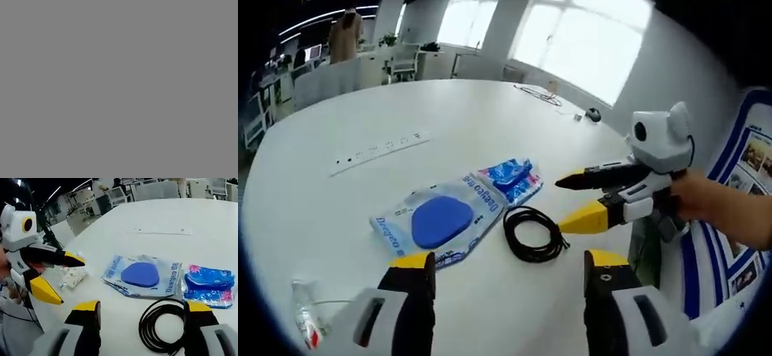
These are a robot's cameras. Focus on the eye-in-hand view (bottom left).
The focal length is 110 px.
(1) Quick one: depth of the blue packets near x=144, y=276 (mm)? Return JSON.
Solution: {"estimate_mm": 282}
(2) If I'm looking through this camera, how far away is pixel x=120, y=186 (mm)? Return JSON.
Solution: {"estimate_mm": 2171}
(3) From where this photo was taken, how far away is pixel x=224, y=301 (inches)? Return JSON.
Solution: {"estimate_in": 5.6}
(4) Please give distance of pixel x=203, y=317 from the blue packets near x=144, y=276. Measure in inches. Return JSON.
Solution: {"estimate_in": 8.7}
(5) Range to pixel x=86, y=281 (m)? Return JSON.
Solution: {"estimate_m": 0.380}
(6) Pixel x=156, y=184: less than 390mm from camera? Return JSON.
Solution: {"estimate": false}
